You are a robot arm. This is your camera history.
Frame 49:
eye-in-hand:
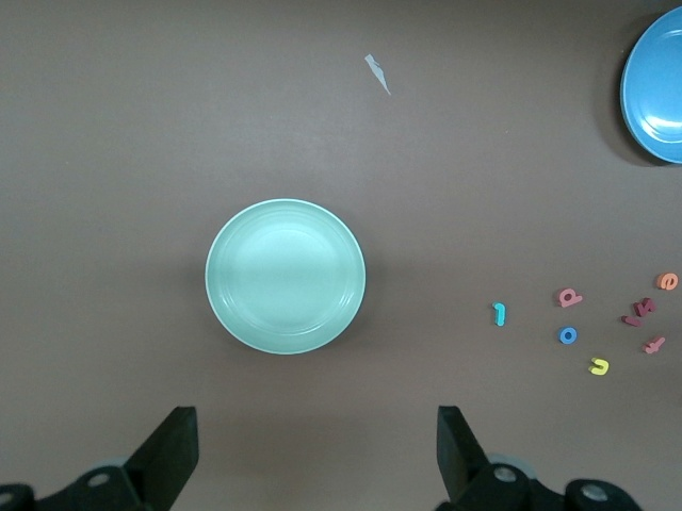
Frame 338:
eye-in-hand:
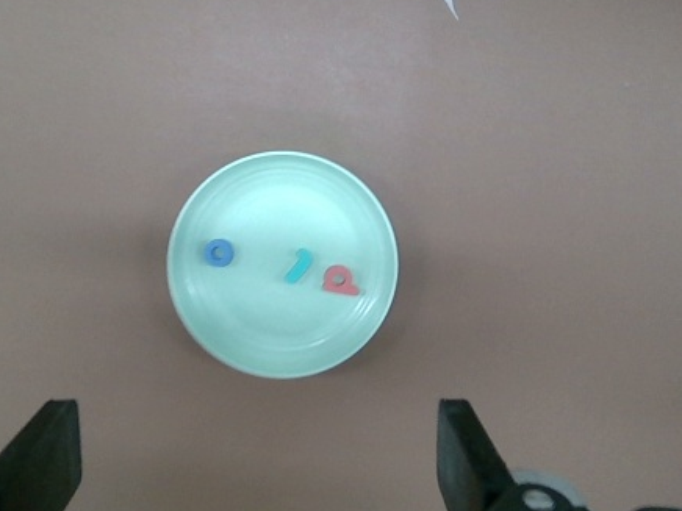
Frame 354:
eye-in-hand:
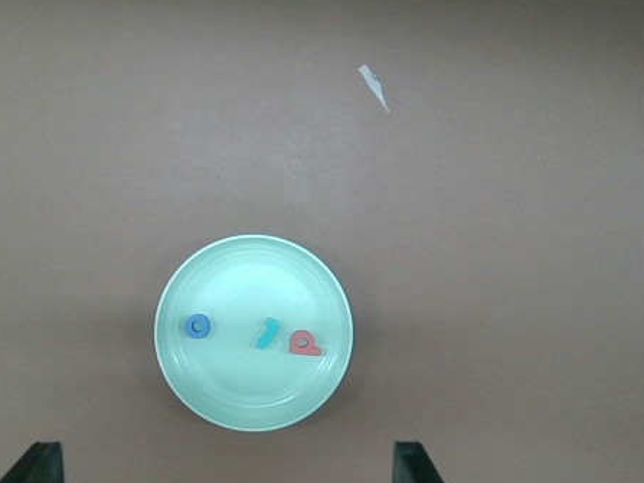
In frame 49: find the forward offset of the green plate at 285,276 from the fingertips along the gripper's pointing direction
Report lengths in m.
0.371

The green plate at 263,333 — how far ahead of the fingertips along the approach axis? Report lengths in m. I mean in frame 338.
0.371

